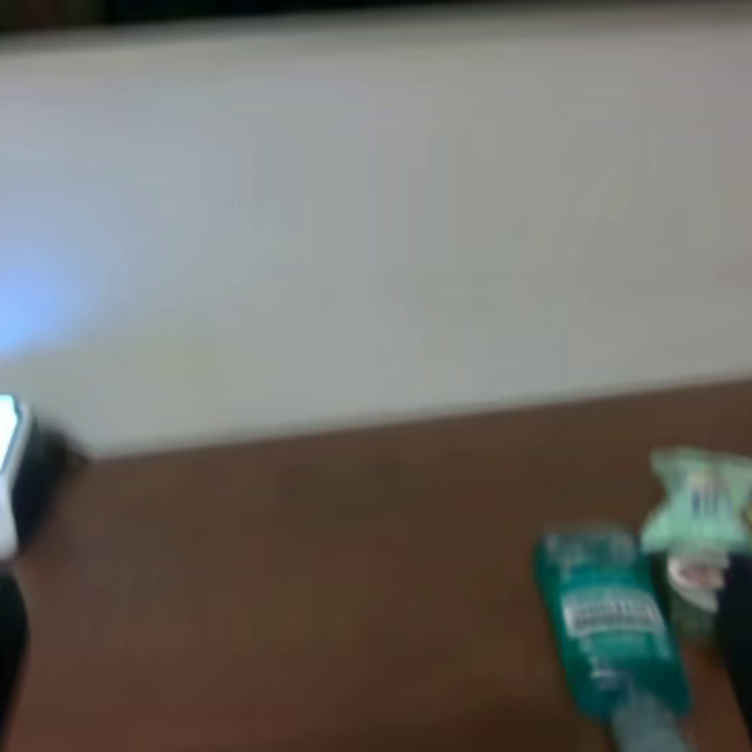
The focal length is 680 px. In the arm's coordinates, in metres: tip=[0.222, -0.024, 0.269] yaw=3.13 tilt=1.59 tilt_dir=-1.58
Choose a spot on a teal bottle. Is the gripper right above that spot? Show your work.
Teal bottle: pixel (613, 625)
Going straight down, the gripper lands: below the image
Error right in the image ≈ 0.129 m
Error up in the image ≈ 0.239 m
Image right, in the arm's axes = (cos(yaw), sin(yaw)) = (cos(3.13), sin(3.13)) = (-1.000, 0.012)
Image up, in the arm's axes = (-sin(yaw), cos(yaw)) = (-0.012, -1.000)
Move = error right × image right + error up × image up = 0.129 × (-1.000, 0.012) + 0.239 × (-0.012, -1.000) = (-0.132, -0.237) m
Target = tip + move = (0.222, -0.024) + (-0.132, -0.237) = (0.090, -0.261) m
Distance to move = √((-0.132)² + (-0.237)²) = 0.271 m
Lined up (within 0.02 m)? 0.271 ≥ 0.02, so no
